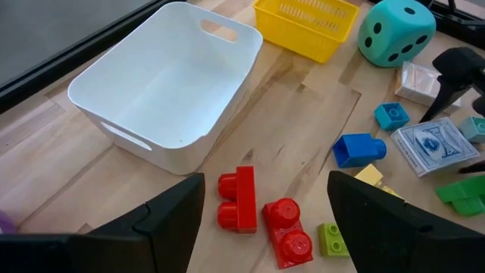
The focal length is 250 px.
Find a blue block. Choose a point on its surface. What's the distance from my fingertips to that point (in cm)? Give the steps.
Where the fingertips would meet: pixel (267, 182), depth ≈ 11.0 cm
Blue block: pixel (359, 149), depth ≈ 29.1 cm
Ahead = object depth - fingertip depth = 29.1 - 11.0 = 18.1 cm
Right of the fingertips ≈ 12.7 cm
Down from the fingertips ≈ -0.7 cm
Total distance = √(ahead² + right² + down²) = √(18.1² + 12.7² + (-0.7)²) = 22.1 cm
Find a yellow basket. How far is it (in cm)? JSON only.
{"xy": [298, 33], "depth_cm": 37.9}
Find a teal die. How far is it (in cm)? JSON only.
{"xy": [398, 26], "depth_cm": 36.3}
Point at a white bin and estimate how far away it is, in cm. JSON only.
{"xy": [157, 93], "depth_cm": 33.6}
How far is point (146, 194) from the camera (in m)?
0.269
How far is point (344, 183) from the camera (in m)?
0.093
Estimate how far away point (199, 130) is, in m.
0.315
